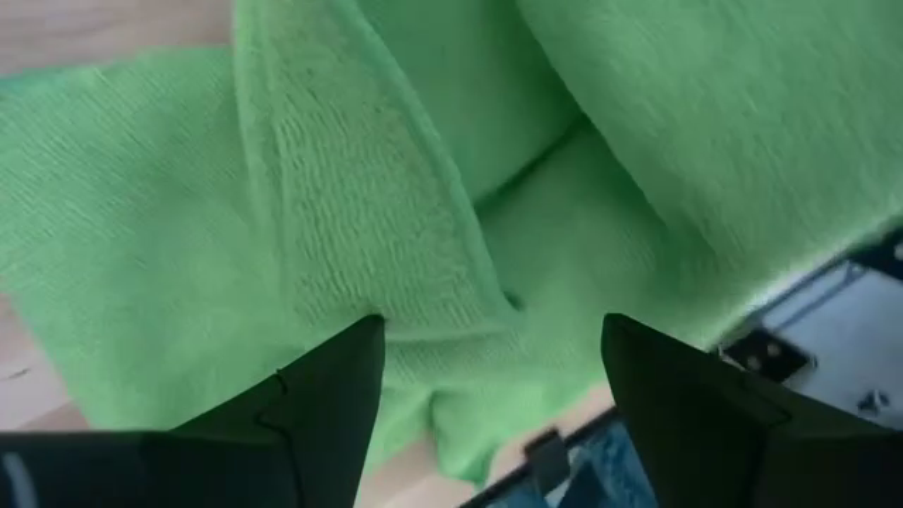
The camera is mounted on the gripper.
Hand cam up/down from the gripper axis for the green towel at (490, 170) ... Up
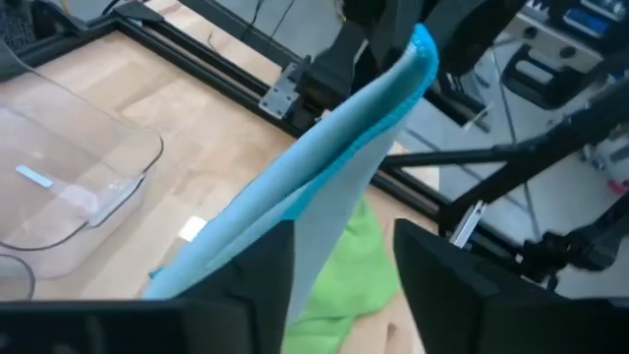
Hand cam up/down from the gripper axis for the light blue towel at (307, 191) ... Up
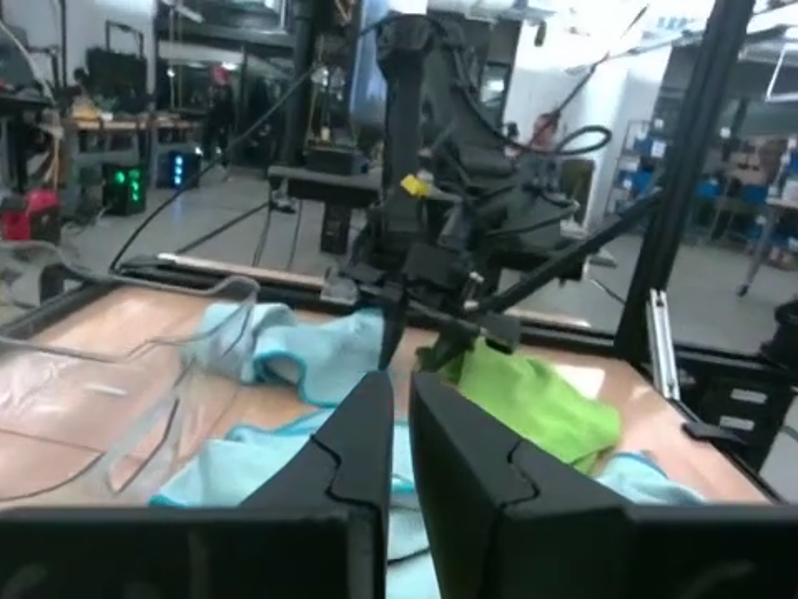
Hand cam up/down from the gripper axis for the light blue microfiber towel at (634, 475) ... Down
